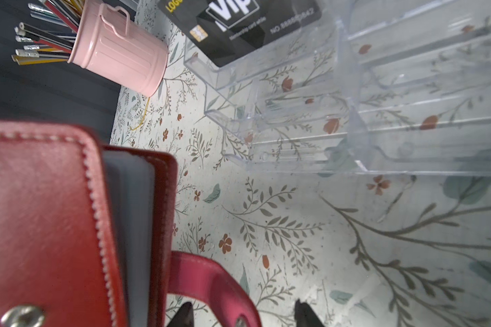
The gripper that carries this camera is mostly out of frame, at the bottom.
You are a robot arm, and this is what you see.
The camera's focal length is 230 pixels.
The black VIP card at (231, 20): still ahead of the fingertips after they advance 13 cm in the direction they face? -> no
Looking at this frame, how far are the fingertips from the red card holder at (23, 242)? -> approx. 3.1 in
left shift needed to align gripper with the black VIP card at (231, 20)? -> yes
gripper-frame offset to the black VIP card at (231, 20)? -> left: 0.4 in, then up: 4.3 in, then forward: 3.8 in
